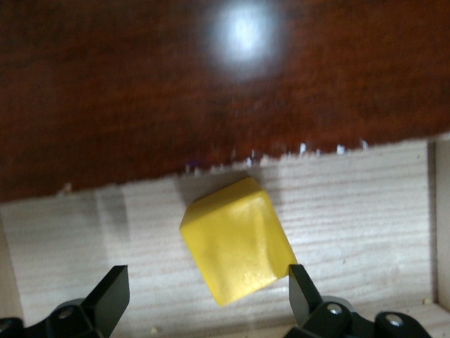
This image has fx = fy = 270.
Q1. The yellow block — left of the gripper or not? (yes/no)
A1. no

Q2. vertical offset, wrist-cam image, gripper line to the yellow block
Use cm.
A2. up 3.1 centimetres

